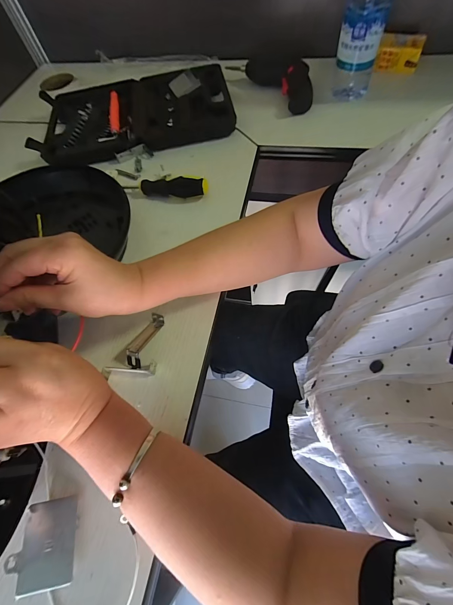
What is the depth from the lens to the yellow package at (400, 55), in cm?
52.3
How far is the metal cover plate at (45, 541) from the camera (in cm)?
24.3
